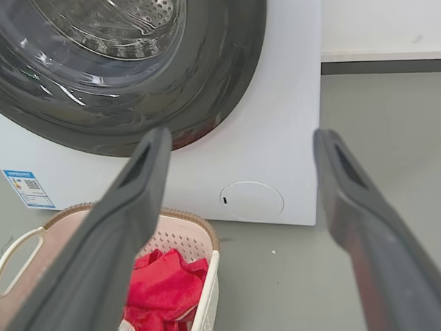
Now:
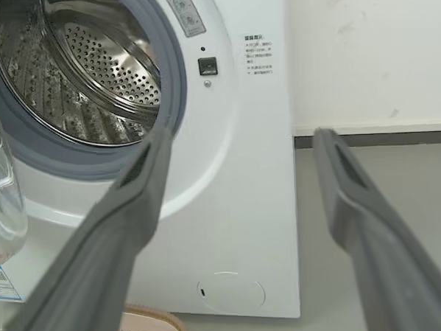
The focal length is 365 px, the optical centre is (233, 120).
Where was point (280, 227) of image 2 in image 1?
[302, 139]
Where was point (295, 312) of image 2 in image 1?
[311, 221]
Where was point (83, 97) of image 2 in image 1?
[101, 16]
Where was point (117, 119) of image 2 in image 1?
[134, 39]
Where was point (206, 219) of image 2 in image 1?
[231, 131]
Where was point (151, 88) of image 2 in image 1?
[168, 10]
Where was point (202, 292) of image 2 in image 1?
[225, 200]
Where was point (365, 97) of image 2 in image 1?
[388, 22]
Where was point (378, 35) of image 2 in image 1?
out of view
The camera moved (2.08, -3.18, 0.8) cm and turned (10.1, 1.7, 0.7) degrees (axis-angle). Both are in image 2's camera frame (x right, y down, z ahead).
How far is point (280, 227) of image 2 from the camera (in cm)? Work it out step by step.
Match in image 1: (302, 139)
Lens distortion: small
Corrected for the turn = (302, 139) rotated by (-10.1, -1.7, -0.7) degrees = (293, 204)
Parallax in y = 204 - 227 = -23 px
Pixels from centre = 204 - 120 = 84 px
Depth = (focal length × move down - pixels from centre × move ahead) / parallax = (365 × (-3.18) - 84 × 0.8) / (-23) = (-1160.7 - 67.2) / (-23) = -1227.9 / (-23) = 53.4 cm
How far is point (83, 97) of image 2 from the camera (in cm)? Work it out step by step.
Match in image 1: (101, 16)
Lens distortion: small
Corrected for the turn = (101, 16) rotated by (-10.1, -1.7, -0.7) degrees = (92, 84)
Parallax in y = 84 - 97 = -13 px
Pixels from centre = 84 - 120 = -36 px
Depth = (focal length × move down - pixels from centre × move ahead) / parallax = (365 × (-3.18) - (-36) × 0.8) / (-13) = (-1160.7 - (-28.8)) / (-13) = -1131.9 / (-13) = 87.1 cm
